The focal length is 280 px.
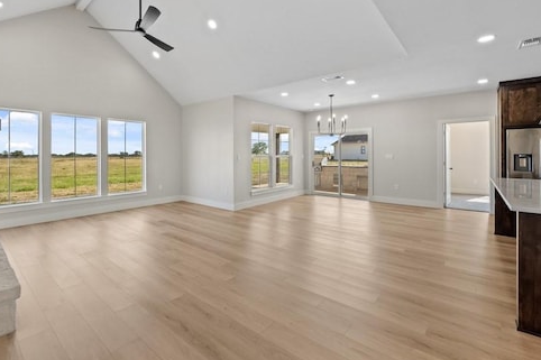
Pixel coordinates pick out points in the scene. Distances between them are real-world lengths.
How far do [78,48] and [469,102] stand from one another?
336 inches

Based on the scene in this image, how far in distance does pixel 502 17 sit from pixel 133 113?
6676 mm

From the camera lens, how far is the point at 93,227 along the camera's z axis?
4863 mm

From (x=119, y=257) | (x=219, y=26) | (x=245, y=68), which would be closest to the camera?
(x=119, y=257)

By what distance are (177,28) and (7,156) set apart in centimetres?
388

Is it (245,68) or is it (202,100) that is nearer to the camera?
(245,68)

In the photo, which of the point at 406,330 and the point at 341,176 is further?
the point at 341,176

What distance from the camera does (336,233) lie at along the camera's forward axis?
4630 mm

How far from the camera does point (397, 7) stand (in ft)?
9.65

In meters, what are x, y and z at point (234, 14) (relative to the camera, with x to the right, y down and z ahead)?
(-0.56, -2.54, 3.97)

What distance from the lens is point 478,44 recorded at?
11.7ft

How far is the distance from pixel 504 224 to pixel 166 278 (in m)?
5.00

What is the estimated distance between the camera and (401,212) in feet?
20.7

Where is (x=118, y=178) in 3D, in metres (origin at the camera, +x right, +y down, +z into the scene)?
(-3.57, -0.05, 6.30)

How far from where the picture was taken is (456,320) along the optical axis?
2.32m

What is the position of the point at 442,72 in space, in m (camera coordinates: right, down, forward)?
(2.94, -1.88, 4.78)

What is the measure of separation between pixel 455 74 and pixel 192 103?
575cm

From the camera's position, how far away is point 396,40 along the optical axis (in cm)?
360

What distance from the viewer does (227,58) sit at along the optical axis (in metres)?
4.98

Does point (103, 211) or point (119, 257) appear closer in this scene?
point (119, 257)

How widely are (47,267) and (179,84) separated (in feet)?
15.4

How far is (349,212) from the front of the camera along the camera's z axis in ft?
20.7

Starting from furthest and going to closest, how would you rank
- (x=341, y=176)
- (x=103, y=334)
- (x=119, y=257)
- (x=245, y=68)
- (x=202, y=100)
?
(x=341, y=176), (x=202, y=100), (x=245, y=68), (x=119, y=257), (x=103, y=334)
